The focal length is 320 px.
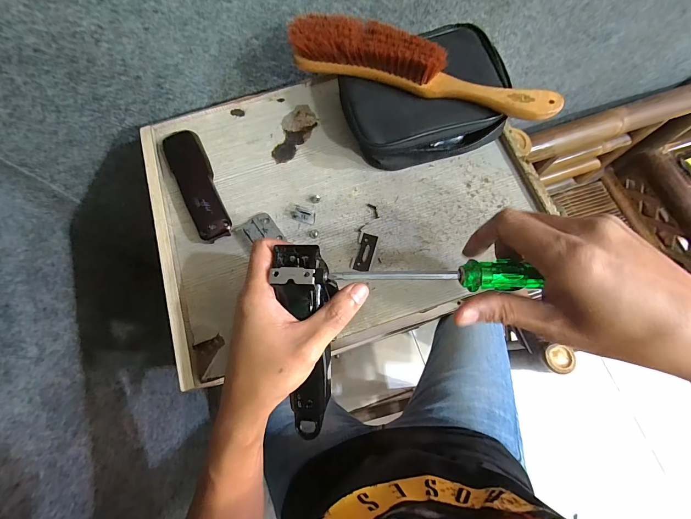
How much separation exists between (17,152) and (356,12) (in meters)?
0.438

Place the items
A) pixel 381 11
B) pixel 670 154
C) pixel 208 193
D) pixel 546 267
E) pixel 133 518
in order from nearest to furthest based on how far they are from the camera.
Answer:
pixel 546 267, pixel 208 193, pixel 381 11, pixel 133 518, pixel 670 154

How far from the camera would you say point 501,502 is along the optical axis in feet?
1.085

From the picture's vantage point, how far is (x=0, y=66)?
302mm

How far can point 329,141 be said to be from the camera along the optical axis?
36.2cm

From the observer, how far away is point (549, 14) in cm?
43.7

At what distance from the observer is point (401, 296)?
312 mm

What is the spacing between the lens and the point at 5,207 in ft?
1.407

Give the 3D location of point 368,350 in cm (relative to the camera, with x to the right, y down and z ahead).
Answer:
(8.1, 32.2, 113.2)

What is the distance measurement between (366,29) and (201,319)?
12.54 inches

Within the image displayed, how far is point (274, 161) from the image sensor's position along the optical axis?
0.358m

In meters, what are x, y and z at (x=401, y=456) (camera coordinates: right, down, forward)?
(0.077, 0.272, 0.442)

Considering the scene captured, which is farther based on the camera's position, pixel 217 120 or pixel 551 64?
pixel 551 64

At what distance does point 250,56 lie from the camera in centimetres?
36.9

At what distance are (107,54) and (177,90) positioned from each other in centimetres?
7.1

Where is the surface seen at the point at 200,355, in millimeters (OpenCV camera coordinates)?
(-138, 92, 305)

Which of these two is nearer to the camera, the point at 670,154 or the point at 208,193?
the point at 208,193

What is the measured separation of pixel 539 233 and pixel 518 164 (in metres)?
0.182

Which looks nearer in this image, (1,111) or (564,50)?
(1,111)

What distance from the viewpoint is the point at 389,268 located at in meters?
0.320

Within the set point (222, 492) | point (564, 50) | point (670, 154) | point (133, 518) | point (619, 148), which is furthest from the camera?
point (670, 154)

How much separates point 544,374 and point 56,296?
926 mm

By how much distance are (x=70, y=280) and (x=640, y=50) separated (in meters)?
1.024
